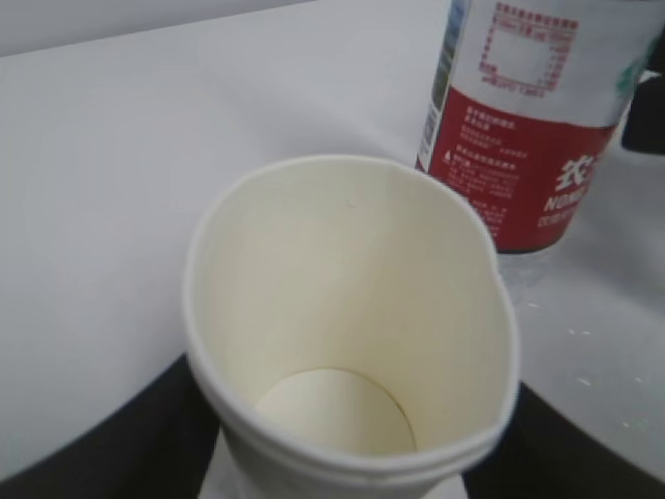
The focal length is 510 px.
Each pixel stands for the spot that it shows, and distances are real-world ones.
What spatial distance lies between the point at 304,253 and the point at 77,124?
219 millimetres

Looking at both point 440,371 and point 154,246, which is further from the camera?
point 154,246

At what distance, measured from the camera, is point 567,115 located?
0.472 feet

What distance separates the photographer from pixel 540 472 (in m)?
0.076

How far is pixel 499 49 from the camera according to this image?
14.0 centimetres

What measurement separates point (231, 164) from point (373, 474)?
0.214 m

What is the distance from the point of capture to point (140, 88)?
0.326 meters

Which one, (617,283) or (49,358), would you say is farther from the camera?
(617,283)

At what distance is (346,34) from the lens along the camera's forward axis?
1.381 feet

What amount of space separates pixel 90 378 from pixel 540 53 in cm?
16.6

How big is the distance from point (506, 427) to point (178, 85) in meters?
0.305

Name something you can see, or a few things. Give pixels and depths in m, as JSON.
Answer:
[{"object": "bottle", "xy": [530, 156], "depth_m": 0.152}]

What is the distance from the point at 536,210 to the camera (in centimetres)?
16.5

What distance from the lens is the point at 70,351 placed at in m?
0.174

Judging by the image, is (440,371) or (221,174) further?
(221,174)

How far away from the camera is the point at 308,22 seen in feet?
1.436

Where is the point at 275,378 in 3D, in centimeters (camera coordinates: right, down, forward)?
(-1.7, 4.5, 15.6)

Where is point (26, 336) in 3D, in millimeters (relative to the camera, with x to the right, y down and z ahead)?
(-105, 36, 178)
